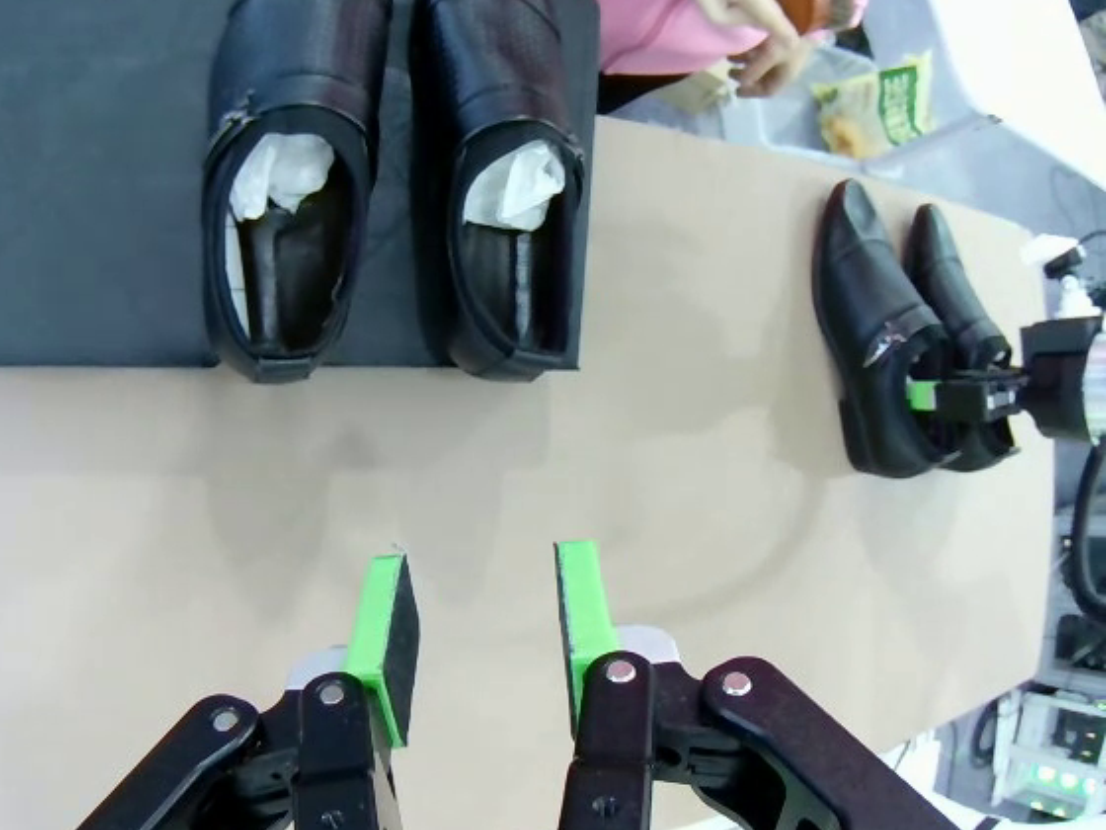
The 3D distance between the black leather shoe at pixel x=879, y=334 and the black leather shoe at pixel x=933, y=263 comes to 14.1 centimetres.
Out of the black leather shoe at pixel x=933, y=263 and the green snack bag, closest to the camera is the black leather shoe.
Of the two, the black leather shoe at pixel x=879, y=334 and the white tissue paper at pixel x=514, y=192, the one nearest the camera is the white tissue paper.
